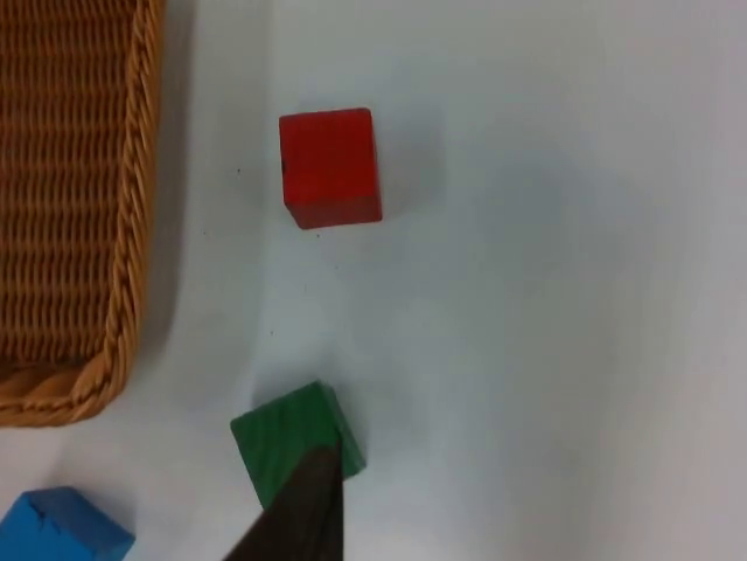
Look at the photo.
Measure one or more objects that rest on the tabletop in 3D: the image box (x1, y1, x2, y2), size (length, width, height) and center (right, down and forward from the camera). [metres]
red cube: [279, 109, 383, 229]; [0.051, 0.049, 0.051]; [-0.021, -0.058, 0.395] m

